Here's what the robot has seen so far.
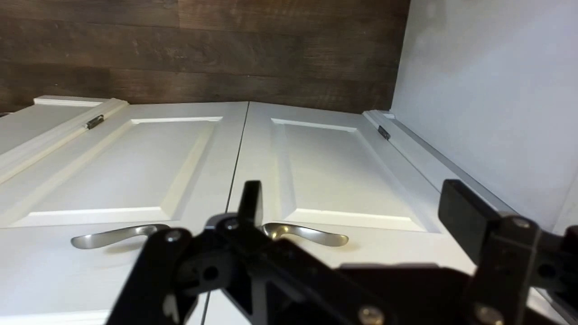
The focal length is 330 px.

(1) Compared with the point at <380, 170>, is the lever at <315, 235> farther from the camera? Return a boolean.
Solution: False
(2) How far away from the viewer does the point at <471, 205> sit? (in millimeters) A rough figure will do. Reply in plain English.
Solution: The camera is 134 millimetres from the point at <471, 205>.
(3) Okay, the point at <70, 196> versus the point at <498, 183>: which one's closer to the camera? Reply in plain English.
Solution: The point at <70, 196> sits closer.
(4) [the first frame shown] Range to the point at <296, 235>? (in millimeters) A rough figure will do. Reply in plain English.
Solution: I'd estimate 467 millimetres.
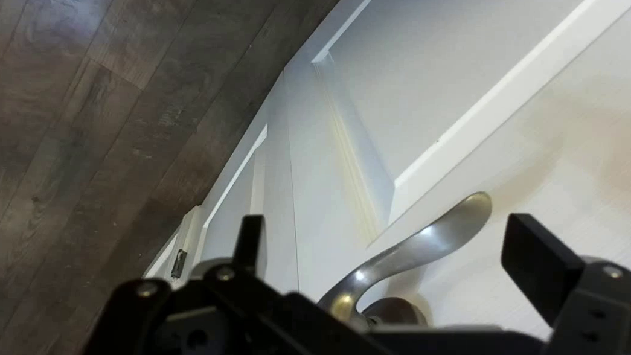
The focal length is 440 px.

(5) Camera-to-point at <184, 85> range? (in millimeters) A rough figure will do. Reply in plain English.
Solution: It's about 1124 millimetres away.
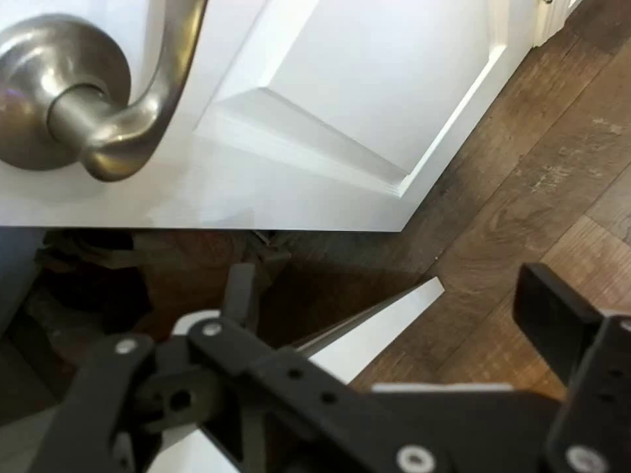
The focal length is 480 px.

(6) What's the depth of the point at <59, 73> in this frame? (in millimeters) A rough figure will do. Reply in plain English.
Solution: Roughly 180 millimetres.
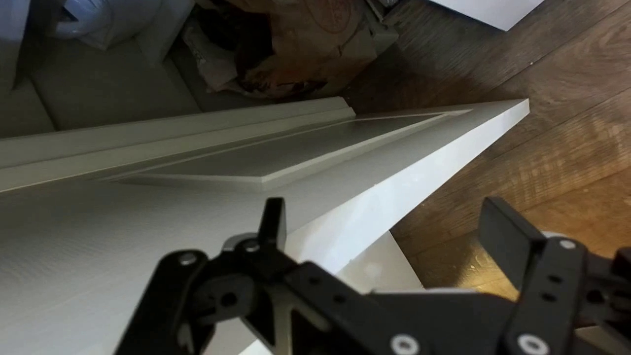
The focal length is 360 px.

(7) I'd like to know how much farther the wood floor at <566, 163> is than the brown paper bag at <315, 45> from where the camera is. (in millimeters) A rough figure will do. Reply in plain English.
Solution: 135 millimetres more distance.
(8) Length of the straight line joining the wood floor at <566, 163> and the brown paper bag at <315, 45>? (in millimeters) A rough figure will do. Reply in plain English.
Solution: About 661 millimetres.
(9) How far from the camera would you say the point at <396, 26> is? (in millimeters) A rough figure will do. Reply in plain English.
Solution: I'd estimate 1013 millimetres.
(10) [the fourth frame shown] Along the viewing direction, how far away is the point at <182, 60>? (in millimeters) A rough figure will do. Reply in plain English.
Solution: About 945 millimetres.
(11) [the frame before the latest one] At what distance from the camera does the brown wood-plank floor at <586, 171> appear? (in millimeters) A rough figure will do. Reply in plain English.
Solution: It's 971 millimetres away.
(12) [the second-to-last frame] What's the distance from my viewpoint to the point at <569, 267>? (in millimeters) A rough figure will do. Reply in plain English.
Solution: I'd estimate 984 millimetres.
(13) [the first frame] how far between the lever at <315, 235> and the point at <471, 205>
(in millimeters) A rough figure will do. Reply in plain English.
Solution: It's about 343 millimetres.
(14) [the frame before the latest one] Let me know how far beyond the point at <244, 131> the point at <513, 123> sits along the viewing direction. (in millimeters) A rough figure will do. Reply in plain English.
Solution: The point at <513, 123> sits 680 millimetres further back.
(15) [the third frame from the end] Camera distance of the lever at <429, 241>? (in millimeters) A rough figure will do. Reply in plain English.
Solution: It's about 217 millimetres away.
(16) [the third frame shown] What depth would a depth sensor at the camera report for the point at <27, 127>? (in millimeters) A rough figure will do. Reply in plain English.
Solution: Maybe 183 millimetres.
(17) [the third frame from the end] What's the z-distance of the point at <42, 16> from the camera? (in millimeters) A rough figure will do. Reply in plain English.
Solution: About 1028 millimetres from the camera.
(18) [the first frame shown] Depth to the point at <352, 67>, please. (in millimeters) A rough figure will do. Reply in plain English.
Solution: That's 1303 millimetres.
